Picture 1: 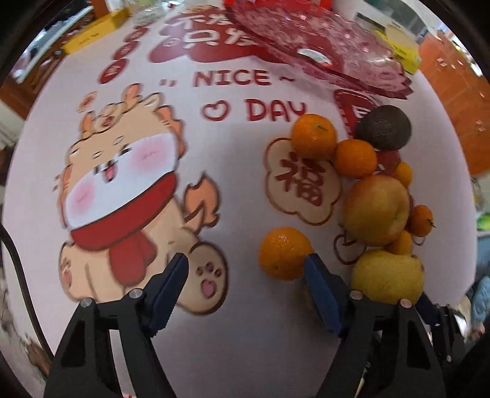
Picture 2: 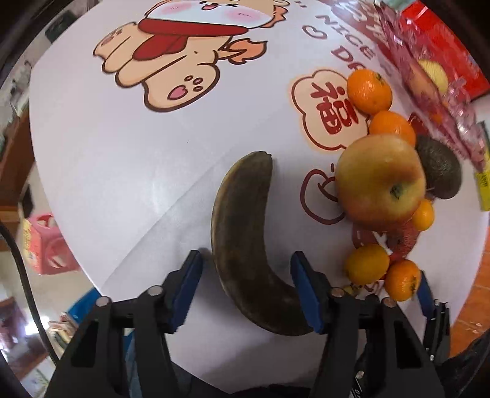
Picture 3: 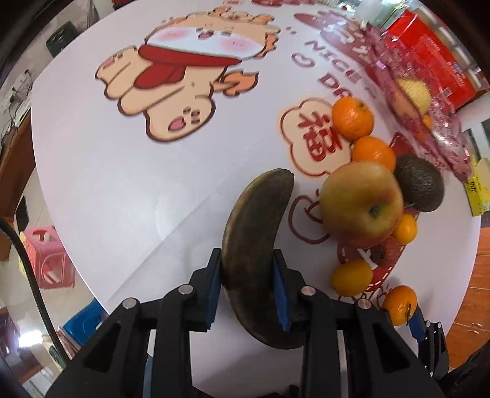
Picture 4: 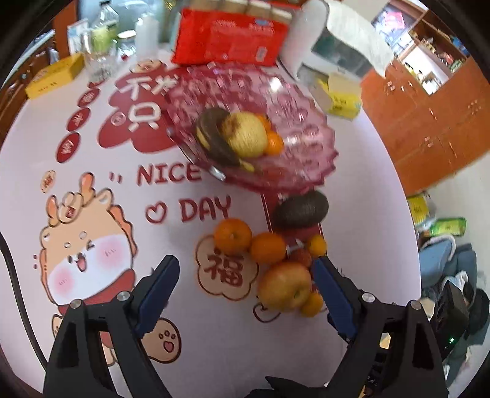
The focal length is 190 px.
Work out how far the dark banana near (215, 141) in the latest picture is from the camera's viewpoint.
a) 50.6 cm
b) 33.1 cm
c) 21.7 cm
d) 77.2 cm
c) 21.7 cm
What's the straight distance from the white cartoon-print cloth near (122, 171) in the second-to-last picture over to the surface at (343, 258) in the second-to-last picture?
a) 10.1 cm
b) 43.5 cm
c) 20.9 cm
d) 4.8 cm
c) 20.9 cm
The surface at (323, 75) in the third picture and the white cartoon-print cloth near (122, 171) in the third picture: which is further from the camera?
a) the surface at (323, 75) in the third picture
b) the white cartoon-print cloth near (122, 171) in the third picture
a) the surface at (323, 75) in the third picture
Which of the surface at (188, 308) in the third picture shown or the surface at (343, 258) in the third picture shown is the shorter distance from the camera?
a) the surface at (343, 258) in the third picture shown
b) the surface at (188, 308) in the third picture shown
b) the surface at (188, 308) in the third picture shown
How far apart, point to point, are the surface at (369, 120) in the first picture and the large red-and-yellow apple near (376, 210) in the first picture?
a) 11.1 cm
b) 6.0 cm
a) 11.1 cm
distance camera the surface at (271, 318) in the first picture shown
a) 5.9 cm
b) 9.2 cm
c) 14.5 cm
c) 14.5 cm
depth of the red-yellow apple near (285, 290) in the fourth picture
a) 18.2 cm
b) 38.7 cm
a) 18.2 cm
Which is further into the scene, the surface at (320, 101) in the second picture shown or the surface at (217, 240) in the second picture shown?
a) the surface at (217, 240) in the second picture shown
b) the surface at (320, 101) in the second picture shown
b) the surface at (320, 101) in the second picture shown
